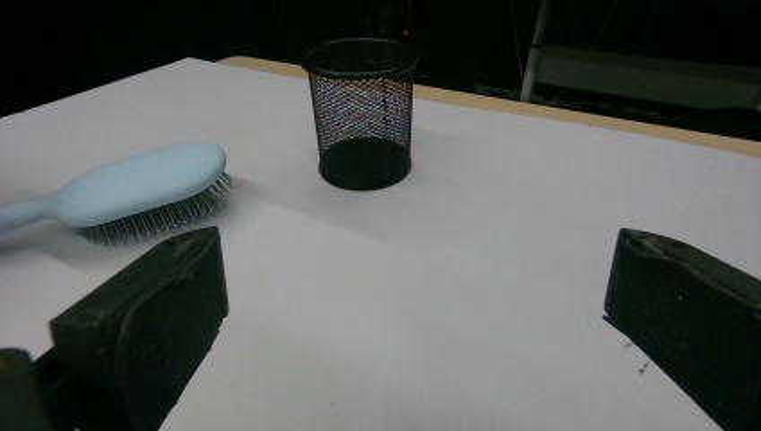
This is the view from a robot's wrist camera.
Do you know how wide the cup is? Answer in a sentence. The cup measures 7.5 cm across.
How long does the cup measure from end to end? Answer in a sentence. A ruler laid along the cup would read about 12.5 cm.
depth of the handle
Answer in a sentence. From where the picture was taken, the handle is about 25.6 cm away.
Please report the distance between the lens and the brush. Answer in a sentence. From the viewpoint of this photo, the brush is 26.9 cm away.
